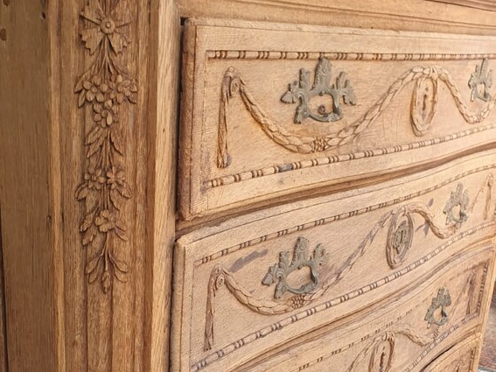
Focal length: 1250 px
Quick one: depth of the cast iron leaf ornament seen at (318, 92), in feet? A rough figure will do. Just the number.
5
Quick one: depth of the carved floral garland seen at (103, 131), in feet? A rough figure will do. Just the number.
4
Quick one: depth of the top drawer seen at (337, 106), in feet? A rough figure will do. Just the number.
5
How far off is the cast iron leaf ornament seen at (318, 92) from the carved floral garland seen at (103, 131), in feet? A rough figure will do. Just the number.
1
